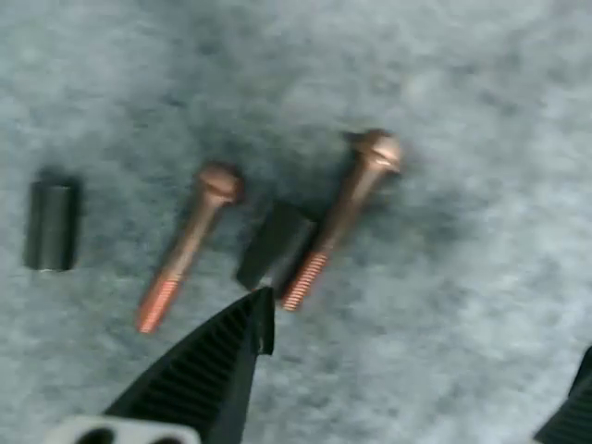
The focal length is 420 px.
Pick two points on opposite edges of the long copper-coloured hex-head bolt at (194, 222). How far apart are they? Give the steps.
Physical span ≈ 6.6 cm
Endpoints: (138, 312), (229, 169)
Apparent span = √((229 − 138)² + (312 − 169)²) = 169 px
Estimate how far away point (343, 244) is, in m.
0.152
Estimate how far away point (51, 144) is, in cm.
16.5
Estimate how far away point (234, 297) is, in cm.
15.9
